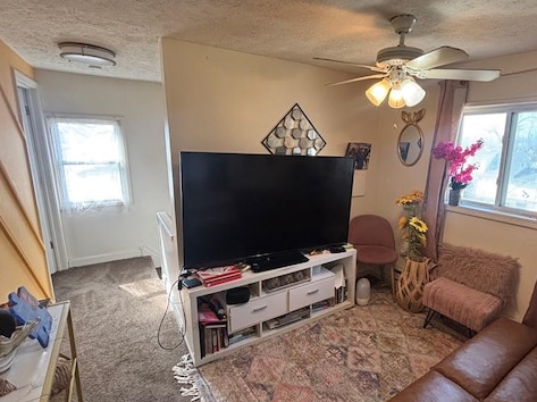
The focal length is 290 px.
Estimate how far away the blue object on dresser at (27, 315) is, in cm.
124.1
